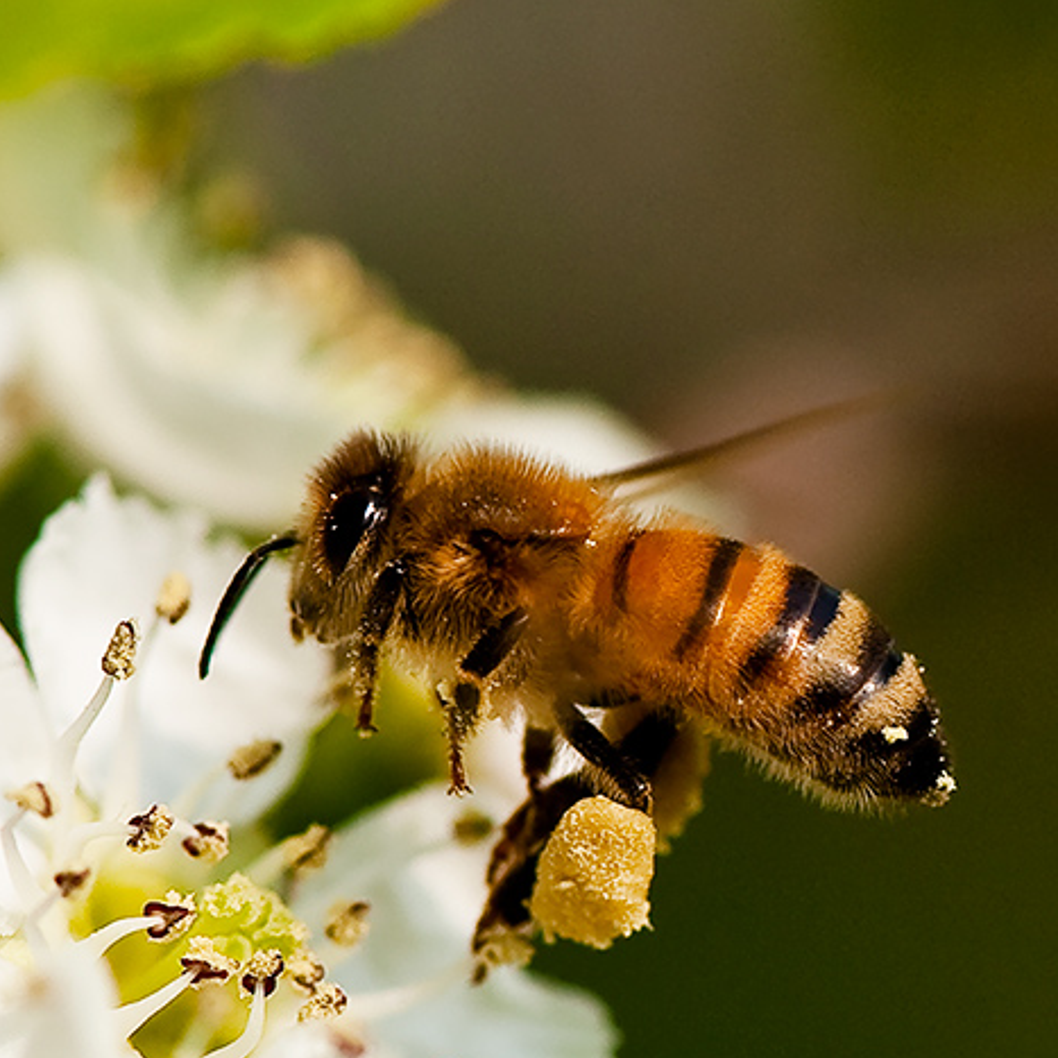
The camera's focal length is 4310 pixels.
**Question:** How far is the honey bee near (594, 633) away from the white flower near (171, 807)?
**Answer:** 11 mm

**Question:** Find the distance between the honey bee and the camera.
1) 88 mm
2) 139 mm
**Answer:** 1

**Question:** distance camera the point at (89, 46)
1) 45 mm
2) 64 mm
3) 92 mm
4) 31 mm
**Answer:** 3

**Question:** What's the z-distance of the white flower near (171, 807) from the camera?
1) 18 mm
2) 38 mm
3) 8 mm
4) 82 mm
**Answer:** 4

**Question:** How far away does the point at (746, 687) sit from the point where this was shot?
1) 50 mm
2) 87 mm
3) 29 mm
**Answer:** 2

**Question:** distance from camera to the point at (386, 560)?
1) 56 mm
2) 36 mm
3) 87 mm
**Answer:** 3

